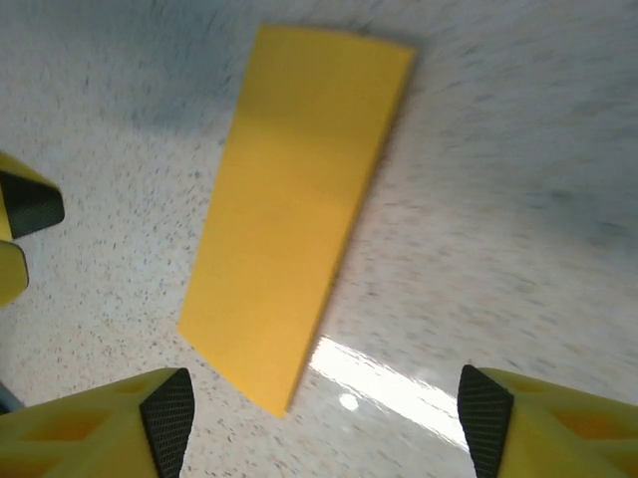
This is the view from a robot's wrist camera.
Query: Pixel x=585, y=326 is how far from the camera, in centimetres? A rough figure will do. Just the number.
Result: 14
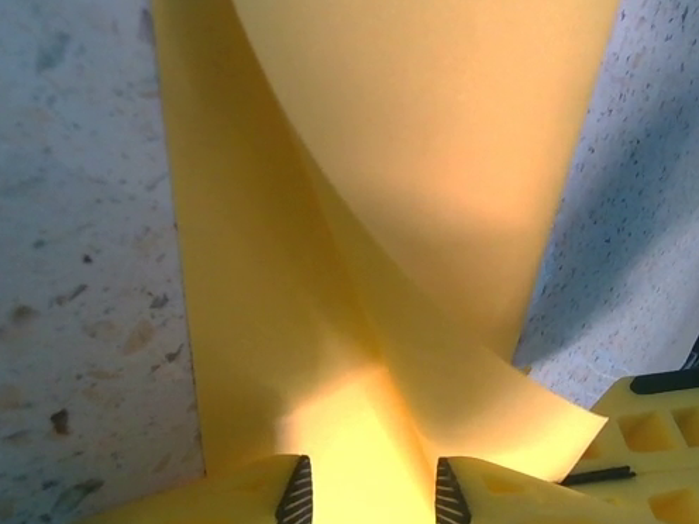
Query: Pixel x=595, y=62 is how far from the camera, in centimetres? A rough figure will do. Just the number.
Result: 12
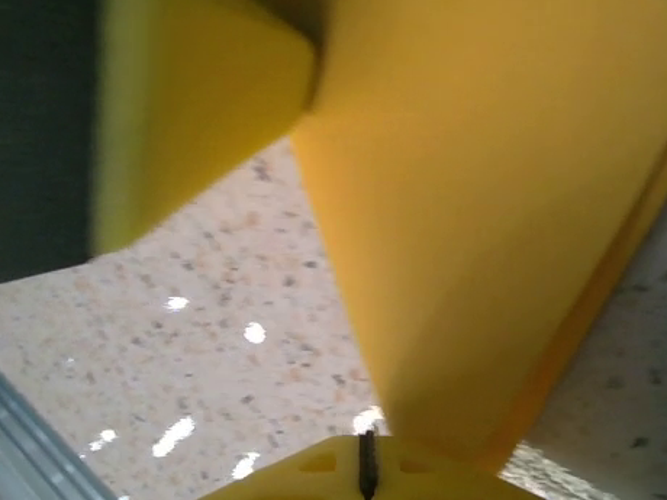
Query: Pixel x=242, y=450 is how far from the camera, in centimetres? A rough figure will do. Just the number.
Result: 15
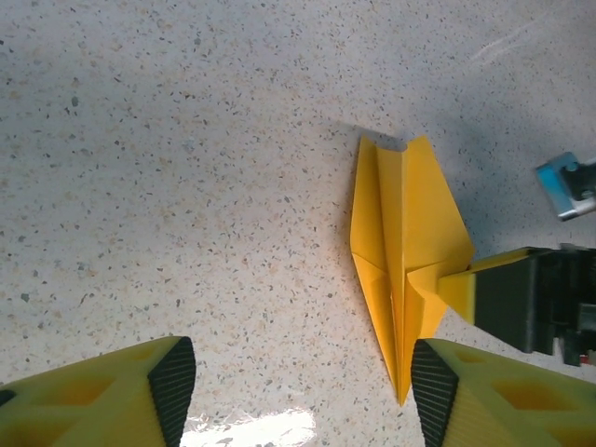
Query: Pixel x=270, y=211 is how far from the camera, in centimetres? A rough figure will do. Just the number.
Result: 24
